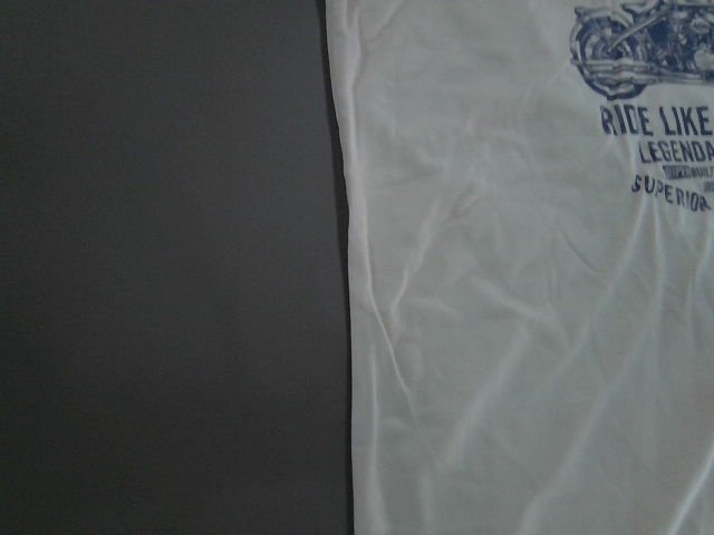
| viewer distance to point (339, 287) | 0.221 meters |
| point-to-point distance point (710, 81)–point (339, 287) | 0.239 meters |
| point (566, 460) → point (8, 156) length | 0.263 meters |
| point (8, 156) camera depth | 0.201 meters |
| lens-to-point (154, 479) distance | 0.191 meters |
